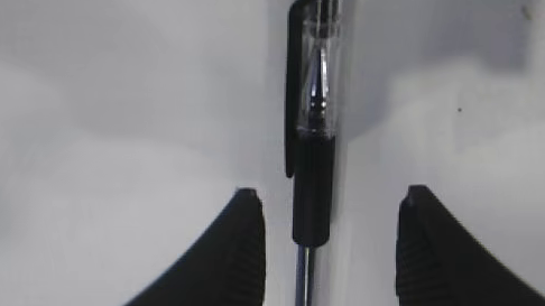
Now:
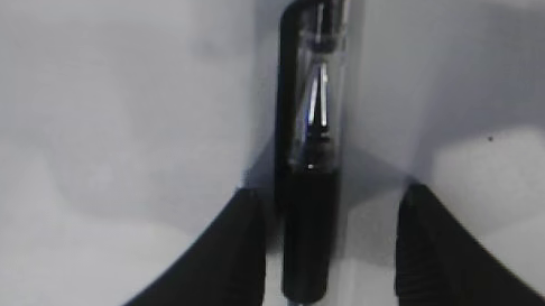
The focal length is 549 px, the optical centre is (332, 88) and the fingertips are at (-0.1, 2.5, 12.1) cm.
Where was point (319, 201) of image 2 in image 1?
[322, 160]
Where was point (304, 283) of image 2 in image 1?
[310, 229]
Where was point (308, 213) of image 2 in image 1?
[313, 170]
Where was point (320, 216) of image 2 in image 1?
[322, 173]
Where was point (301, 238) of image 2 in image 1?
[307, 192]
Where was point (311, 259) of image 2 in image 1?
[315, 210]
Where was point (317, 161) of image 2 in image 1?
[319, 126]
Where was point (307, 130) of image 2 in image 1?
[311, 101]
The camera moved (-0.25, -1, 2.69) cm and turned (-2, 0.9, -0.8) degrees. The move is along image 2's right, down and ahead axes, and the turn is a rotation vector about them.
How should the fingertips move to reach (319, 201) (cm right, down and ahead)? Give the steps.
In image 1: (322, 160)
Lens distortion: small
Corrected for the turn = (322, 160) rotated by (2, -0.9, 0.8) degrees = (313, 140)
Shift in y = 140 − 201 = -61 px
Pixels from centre = 140 − 88 = 52 px
Depth = (focal length × move down − pixels from centre × move ahead) / shift = (549 × (-1) − 52 × 2.69) / (-61) = (-549 − 139.88) / (-61) = -688.88 / (-61) = 11.3 cm
Right of the camera = (x − centre x) × depth / focal length = (319 − 332) × 11.3 / 549 = -0.3 cm
Down from the camera = (y − centre y) × depth / focal length = (201 − 88) × 11.3 / 549 = 2.3 cm
Offset = (right, down, depth) − fingertips = (-0.3, 2.3, 11.3) − (-0.1, 2.5, 12.1) = (-0.2, -0.2, -0.8) cm
Between the fingers? yes
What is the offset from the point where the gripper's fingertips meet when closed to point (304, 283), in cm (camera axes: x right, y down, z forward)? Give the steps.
In image 1: (310, 229)
Lens distortion: small
Corrected for the turn = (310, 229) rotated by (2, -0.9, 0.8) degrees = (300, 208)
Shift in y = 208 − 283 = -75 px
Pixels from centre = 208 − 88 = 120 px
Depth = (focal length × move down − pixels from centre × move ahead) / shift = (549 × (-1) − 120 × 2.69) / (-75) = (-549 − 322.8) / (-75) = -871.8 / (-75) = 11.6 cm
Right of the camera = (x − centre x) × depth / focal length = (304 − 332) × 11.6 / 549 = -0.6 cm
Down from the camera = (y − centre y) × depth / focal length = (283 − 88) × 11.6 / 549 = 4.1 cm
Offset = (right, down, depth) − fingertips = (-0.6, 4.1, 11.6) − (-0.1, 2.5, 12.1) = (-0.5, 1.6, -0.5) cm
Between the fingers? maybe
